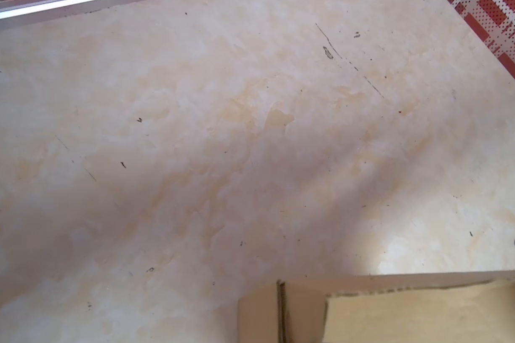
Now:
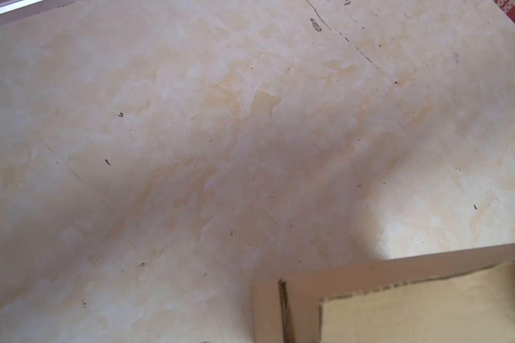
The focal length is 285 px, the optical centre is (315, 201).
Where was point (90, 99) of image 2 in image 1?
[110, 103]
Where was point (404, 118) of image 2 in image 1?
[407, 146]
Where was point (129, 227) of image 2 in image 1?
[140, 230]
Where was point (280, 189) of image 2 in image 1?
[289, 203]
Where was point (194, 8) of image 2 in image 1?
[216, 26]
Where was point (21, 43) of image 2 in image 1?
[46, 43]
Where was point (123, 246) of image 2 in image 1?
[133, 249]
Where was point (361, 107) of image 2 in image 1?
[367, 132]
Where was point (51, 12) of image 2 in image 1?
[78, 17]
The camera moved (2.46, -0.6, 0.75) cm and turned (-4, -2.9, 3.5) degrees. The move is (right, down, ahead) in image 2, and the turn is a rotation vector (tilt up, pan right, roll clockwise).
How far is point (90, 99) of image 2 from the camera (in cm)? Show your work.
Same point in image 1: (110, 103)
Lens distortion: small, but non-square pixels can throw off triangulation
Depth by eye: about 27.2 cm
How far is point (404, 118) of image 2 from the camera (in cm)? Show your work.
Same point in image 1: (407, 146)
Lens distortion: small, but non-square pixels can throw off triangulation
Depth by eye: about 38.1 cm
